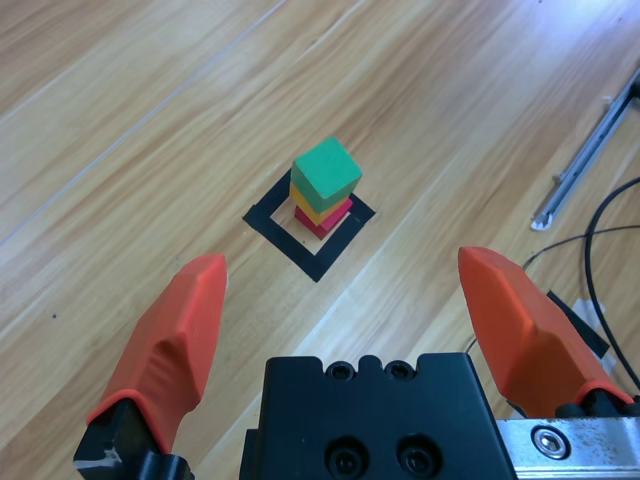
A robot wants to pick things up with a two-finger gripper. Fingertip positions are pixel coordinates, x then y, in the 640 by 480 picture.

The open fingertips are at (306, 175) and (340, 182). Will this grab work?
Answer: No

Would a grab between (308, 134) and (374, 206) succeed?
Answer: Yes

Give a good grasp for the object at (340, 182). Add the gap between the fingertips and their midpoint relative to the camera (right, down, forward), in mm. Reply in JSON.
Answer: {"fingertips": [[292, 211], [350, 150]], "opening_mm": 77, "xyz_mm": [3, -54, 339]}

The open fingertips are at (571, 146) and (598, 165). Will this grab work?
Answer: Yes

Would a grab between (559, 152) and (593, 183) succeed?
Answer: Yes

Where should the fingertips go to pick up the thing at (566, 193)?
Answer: [[564, 156], [589, 177]]

